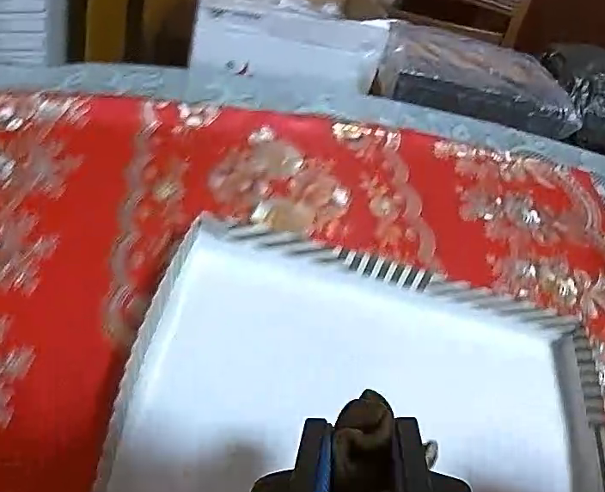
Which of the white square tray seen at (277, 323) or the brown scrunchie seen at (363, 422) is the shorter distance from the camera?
brown scrunchie
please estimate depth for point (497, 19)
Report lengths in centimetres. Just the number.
96.0
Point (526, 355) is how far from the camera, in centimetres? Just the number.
39.8
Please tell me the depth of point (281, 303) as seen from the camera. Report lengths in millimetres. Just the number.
380
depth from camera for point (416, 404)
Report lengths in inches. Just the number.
13.6
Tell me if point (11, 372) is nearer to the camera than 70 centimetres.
yes
